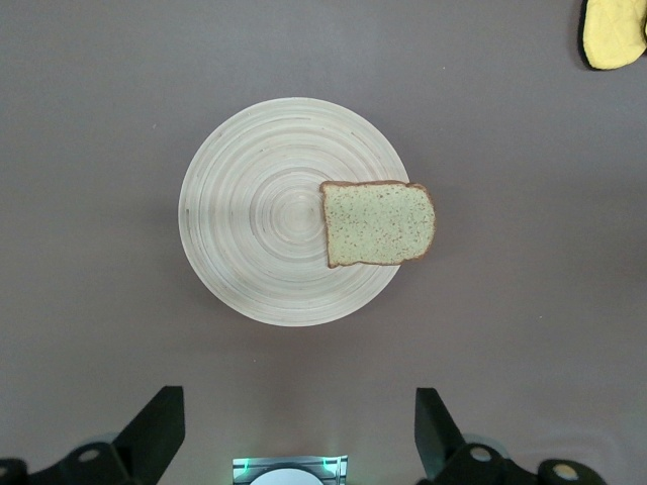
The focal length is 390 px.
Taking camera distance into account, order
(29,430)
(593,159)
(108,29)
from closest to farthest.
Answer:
(108,29) < (593,159) < (29,430)

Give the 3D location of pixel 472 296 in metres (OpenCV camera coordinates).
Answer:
(0.225, 0.076, 0.602)

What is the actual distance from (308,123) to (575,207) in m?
0.411

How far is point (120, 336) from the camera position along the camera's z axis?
566 millimetres

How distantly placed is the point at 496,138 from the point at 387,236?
205 mm

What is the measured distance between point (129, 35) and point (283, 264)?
331 mm

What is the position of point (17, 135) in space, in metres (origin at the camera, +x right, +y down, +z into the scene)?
(-0.375, -0.135, 0.471)

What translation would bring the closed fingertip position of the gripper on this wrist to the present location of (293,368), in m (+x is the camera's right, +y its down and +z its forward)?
(-0.041, 0.127, 0.447)

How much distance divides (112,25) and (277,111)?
210 mm

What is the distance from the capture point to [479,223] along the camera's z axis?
0.567 meters

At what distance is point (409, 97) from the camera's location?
0.504 meters

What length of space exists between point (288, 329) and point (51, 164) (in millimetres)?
382

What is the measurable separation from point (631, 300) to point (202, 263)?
673 mm

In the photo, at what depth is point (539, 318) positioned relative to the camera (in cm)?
62.6

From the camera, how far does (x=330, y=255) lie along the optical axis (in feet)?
1.725

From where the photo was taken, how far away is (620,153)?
553mm

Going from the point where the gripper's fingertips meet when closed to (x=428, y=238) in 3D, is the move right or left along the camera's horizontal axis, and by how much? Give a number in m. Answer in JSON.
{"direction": "right", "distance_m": 0.139}

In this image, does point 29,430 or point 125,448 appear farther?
point 29,430

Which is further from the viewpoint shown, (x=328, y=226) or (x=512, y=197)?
(x=512, y=197)

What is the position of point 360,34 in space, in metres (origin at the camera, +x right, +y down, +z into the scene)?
(0.041, -0.259, 0.475)

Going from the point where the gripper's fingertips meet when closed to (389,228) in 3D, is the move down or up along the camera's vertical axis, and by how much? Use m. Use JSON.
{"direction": "up", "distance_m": 0.085}

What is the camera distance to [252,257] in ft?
1.747

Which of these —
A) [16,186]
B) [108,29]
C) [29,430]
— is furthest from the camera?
[29,430]

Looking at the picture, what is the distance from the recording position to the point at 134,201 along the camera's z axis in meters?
0.510

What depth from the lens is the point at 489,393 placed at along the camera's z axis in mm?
663

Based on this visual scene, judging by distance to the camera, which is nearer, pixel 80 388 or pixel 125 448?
pixel 125 448

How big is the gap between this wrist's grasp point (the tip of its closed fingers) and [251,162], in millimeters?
378
